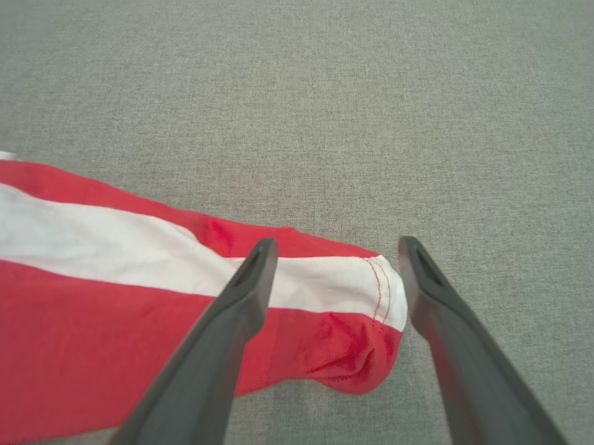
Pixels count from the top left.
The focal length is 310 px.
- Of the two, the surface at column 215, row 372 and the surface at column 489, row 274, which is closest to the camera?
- the surface at column 215, row 372
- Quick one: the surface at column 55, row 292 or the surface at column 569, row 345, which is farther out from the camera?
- the surface at column 569, row 345
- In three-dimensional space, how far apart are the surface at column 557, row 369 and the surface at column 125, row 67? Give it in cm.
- roughly 35.0 centimeters
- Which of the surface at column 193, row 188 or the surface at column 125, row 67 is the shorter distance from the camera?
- the surface at column 193, row 188
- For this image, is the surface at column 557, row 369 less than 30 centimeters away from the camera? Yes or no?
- yes
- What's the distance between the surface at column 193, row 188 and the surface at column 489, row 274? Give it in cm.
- roughly 18.6 centimeters
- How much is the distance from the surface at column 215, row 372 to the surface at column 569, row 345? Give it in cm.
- roughly 19.8 centimeters
